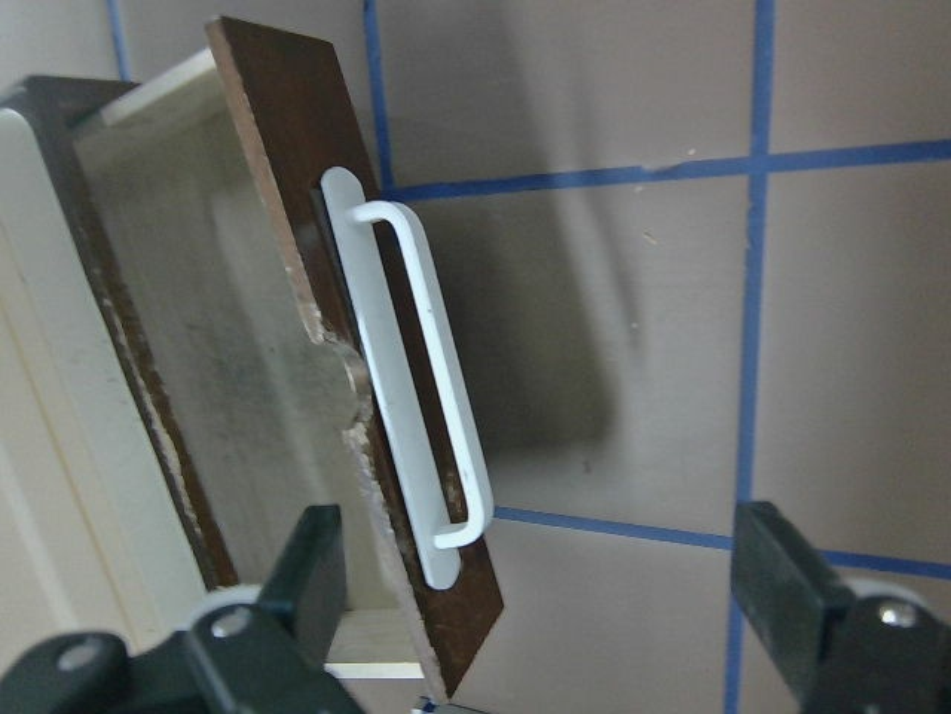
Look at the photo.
### Gripper aimed at the smooth white bar handle at 437,536, within 36 mm?
no

### Would the hand remain short of the smooth white bar handle at 437,536 following a 70 mm forward move along its axis?
yes

